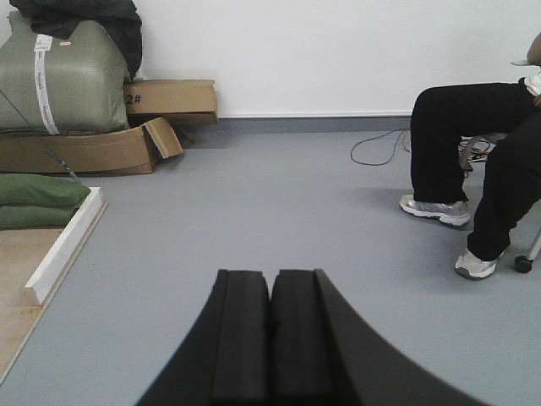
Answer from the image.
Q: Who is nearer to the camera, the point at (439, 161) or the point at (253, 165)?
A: The point at (439, 161)
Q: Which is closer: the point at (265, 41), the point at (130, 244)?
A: The point at (130, 244)
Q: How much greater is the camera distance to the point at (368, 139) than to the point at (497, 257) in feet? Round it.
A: 4 ft
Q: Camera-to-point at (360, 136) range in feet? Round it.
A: 9 ft
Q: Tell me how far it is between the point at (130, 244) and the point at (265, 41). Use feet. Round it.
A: 5 ft
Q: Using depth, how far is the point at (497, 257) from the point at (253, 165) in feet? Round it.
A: 4 ft
